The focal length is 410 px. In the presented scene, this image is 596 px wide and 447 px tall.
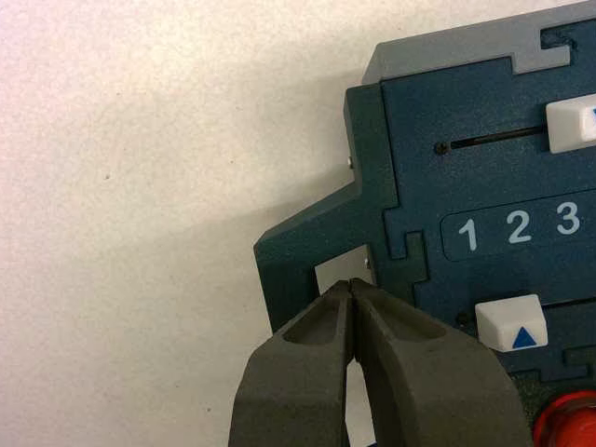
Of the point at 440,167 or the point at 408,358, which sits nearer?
the point at 408,358

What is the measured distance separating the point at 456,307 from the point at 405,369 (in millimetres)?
52

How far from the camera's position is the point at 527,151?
109 mm

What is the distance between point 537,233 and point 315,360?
0.256 ft

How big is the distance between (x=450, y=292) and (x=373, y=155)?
0.157ft

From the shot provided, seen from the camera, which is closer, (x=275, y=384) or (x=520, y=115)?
(x=275, y=384)

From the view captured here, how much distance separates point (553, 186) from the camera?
0.360 feet

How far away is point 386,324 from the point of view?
0.320 feet

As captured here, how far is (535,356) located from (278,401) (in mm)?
92

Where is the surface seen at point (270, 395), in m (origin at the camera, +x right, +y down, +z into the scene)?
(-0.005, 0.030, 0.071)

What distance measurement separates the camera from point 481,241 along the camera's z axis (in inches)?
4.54

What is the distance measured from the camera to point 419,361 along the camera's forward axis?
7.7cm

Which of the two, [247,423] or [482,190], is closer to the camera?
[247,423]

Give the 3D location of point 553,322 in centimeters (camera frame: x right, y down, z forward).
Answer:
(7.8, 3.0, 11.7)

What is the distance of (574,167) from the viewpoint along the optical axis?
10.8 cm

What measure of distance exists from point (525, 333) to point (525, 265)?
0.066ft

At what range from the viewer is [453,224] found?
4.54 inches

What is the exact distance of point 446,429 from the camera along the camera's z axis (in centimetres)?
6.7

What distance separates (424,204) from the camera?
0.115 meters

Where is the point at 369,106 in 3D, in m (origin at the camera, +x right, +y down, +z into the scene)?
(0.020, -0.033, 0.113)
